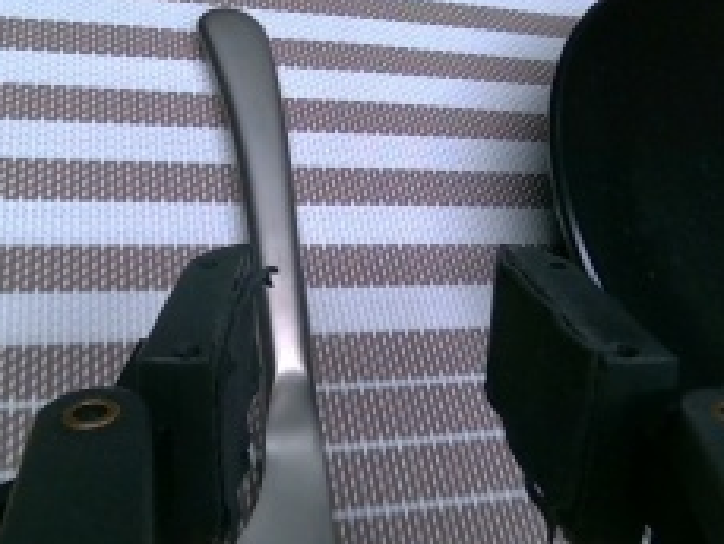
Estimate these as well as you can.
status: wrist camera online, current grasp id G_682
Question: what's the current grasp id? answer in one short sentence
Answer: the current grasp id is G_682.

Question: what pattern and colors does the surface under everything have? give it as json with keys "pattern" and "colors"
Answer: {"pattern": "striped", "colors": ["white", "brown"]}

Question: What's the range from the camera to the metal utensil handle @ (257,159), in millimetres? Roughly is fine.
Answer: 161 mm

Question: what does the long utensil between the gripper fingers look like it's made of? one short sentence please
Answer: it looks like it's made of metal.

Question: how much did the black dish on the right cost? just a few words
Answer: can't tell from the photo

